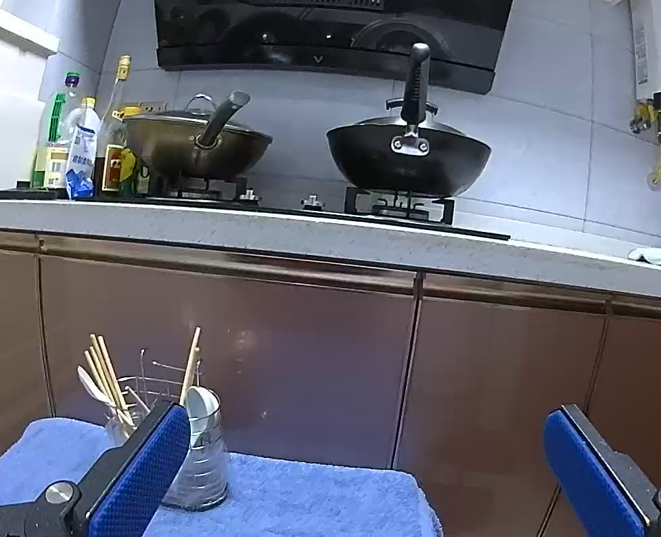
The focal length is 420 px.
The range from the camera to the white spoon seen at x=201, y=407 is 41.3 cm.
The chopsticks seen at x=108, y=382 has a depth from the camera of 42.4 cm.
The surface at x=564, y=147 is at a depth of 99.9 cm.
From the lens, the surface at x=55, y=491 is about 6.4 cm away.
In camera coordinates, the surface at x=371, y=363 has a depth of 52.6 cm.
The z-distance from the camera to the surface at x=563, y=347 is 51.2 cm.
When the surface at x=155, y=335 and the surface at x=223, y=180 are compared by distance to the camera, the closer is the surface at x=155, y=335.
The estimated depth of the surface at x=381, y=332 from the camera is 51.9 cm.
